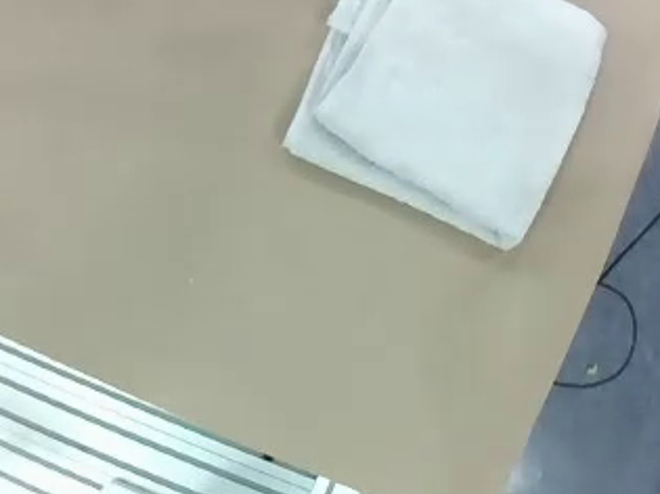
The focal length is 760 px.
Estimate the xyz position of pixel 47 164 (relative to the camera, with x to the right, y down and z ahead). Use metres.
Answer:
(-0.209, -0.064, 0.536)

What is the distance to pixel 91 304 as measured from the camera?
0.535 m

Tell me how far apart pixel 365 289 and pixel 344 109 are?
128 mm

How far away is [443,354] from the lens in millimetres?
538

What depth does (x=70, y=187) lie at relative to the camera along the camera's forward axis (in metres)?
0.536

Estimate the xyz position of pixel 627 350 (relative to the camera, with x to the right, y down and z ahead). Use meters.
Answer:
(0.595, 0.197, 1.429)

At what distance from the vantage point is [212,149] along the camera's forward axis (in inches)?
21.18

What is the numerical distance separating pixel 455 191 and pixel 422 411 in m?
0.159

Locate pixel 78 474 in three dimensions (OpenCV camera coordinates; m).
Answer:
(-0.237, 0.213, 0.669)

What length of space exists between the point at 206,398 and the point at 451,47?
303 millimetres

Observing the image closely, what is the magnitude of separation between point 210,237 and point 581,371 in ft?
3.579

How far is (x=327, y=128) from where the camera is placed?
0.514m

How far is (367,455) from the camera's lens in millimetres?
536

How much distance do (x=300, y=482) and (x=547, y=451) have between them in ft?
2.956

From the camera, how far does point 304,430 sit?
0.536 metres

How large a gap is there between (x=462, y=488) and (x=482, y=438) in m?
0.041

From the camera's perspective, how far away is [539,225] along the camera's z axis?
1.775 ft

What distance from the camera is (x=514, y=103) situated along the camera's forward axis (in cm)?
51.2
